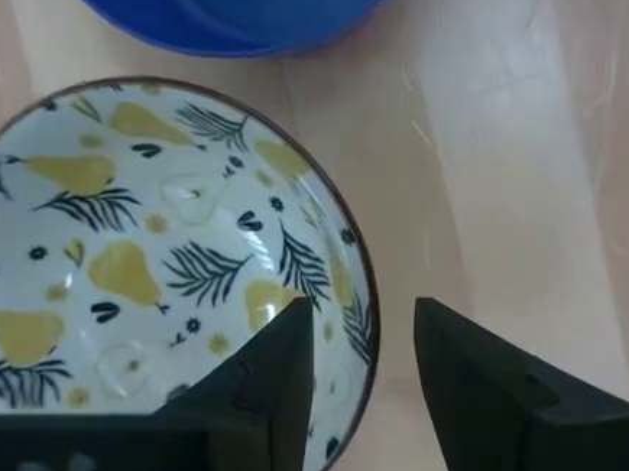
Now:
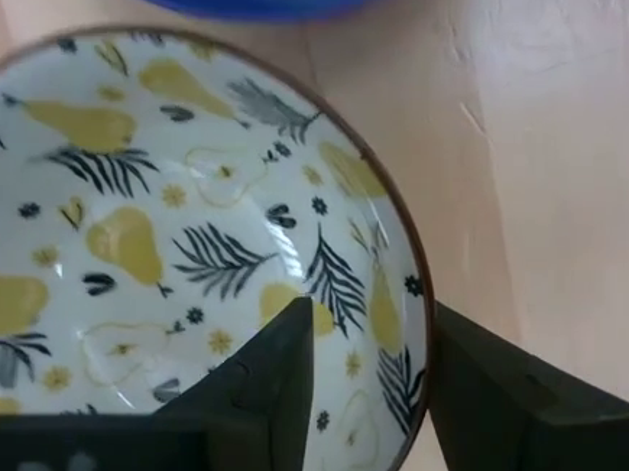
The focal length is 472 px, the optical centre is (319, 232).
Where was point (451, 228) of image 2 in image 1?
[411, 230]
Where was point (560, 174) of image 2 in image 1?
[500, 180]
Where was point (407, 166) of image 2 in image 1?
[371, 178]
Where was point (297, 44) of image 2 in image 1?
[275, 77]
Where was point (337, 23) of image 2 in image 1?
[309, 59]
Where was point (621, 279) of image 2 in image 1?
[558, 269]
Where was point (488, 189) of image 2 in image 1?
[440, 195]
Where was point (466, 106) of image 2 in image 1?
[419, 125]
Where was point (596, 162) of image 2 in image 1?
[530, 169]
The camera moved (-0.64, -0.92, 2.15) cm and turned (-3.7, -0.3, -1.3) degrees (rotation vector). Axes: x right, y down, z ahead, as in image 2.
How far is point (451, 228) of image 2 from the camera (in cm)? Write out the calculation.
In image 1: (411, 230)
Lens distortion: small
With the camera's turn undone = (411, 230) rotated by (3.7, 0.3, 1.3) degrees = (414, 202)
Shift in x = 414 - 451 = -37 px
Pixels from centre = 414 - 319 = 95 px
Depth = (focal length · move right - pixels from centre · move ahead) / shift = (472 · (-0.64) - 95 · 2.15) / (-37) = (-302.08 - 204.25) / (-37) = -506.33 / (-37) = 13.7 cm
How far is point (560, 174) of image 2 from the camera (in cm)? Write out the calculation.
In image 1: (500, 180)
Lens distortion: small
With the camera's turn undone = (500, 180) rotated by (3.7, 0.3, 1.3) degrees = (506, 153)
Shift in x = 506 - 560 = -54 px
Pixels from centre = 506 - 319 = 187 px
Depth = (focal length · move right - pixels from centre · move ahead) / shift = (472 · (-0.64) - 187 · 2.15) / (-54) = (-302.08 - 402.05) / (-54) = -704.13 / (-54) = 13.0 cm
